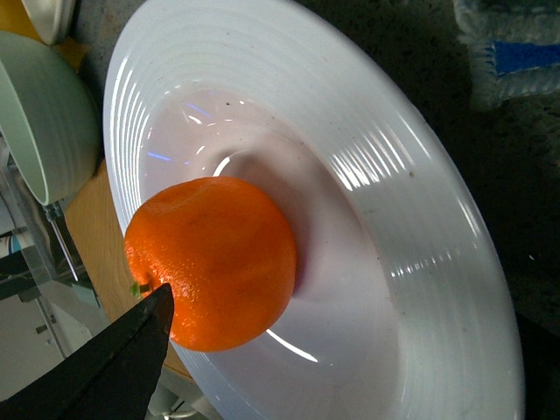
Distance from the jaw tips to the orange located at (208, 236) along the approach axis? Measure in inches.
Around 1.1 in
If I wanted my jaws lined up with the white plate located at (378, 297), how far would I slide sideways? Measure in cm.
Right 2.7 cm
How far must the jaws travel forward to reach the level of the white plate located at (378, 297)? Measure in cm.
Around 1.8 cm
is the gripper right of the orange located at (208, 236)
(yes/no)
Yes
